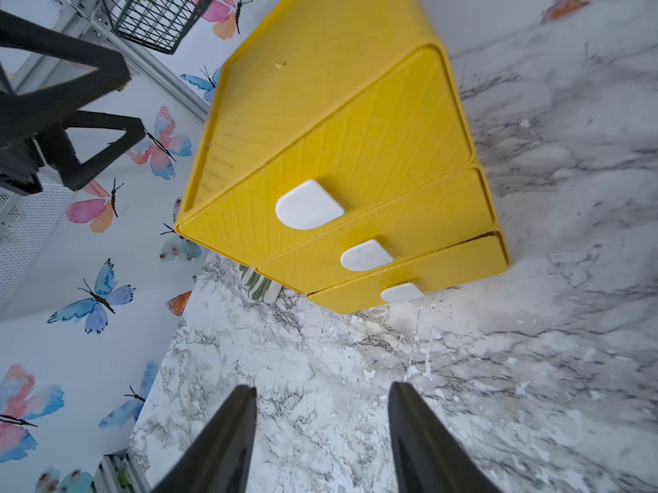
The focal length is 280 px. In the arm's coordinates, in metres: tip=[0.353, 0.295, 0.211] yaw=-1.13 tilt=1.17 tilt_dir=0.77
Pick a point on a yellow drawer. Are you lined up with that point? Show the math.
Yellow drawer: pixel (393, 139)
Where the gripper would land, going straight down: (462, 429)
Error right in the picture ≈ 0.043 m (measured in the arm's xy plane; from this camera angle, the point appears left of the landing spot)
Error up in the picture ≈ 0.105 m
Picture right, in the arm's axes = (cos(yaw), sin(yaw)) = (cos(-1.13), sin(-1.13)) = (0.427, -0.904)
Picture up, in the arm's axes = (-sin(yaw), cos(yaw)) = (0.904, 0.427)
Move = error right × picture right + error up × picture up = 0.043 × (0.427, -0.904) + 0.105 × (0.904, 0.427) = (0.113, 0.006) m
Target = tip + move = (0.353, 0.295) + (0.113, 0.006) = (0.466, 0.301) m
Distance to move = √(0.113² + 0.006²) = 0.113 m
Lined up (within 0.02 m)? 0.113 ≥ 0.02, so no
